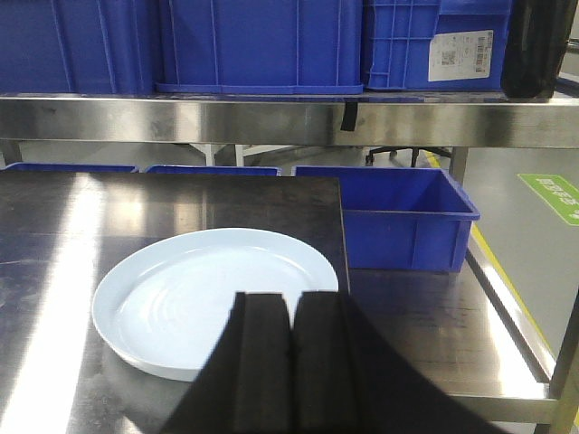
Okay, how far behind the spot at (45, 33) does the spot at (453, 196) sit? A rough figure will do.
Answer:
Close to 24 in.
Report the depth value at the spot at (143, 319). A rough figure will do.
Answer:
I'd say 13 in.
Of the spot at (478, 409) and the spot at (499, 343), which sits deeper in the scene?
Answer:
The spot at (499, 343) sits farther back.
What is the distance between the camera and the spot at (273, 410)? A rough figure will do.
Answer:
I'd estimate 3 in.
